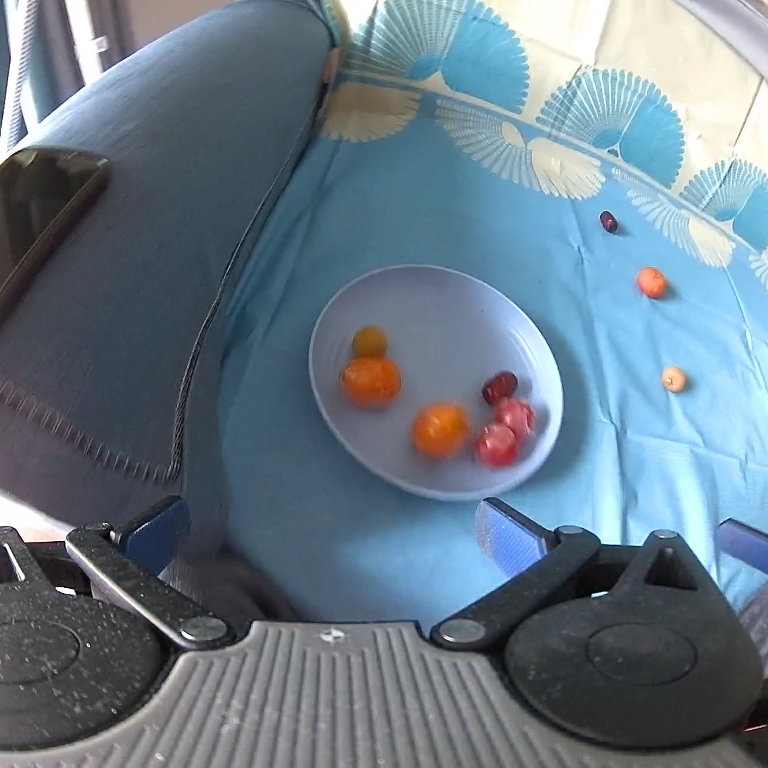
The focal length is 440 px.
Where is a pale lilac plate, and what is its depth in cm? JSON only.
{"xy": [437, 307], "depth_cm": 35.6}
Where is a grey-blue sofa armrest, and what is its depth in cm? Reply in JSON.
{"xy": [142, 236], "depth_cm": 21.4}
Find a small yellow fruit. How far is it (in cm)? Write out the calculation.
Location: (369, 339)
Opposite edges: (351, 341), (387, 341)
Span in pixels = 387 - 351 = 36 px
Physical span ≈ 2.7 cm
Distance from the camera = focal length × physical span / span in pixels = 440 × 2.7 / 36 = 33.0 cm
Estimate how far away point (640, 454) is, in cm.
31.9
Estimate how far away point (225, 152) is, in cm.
28.8
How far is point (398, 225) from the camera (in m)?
0.419
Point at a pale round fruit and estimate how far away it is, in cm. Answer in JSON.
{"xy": [673, 378], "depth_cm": 34.7}
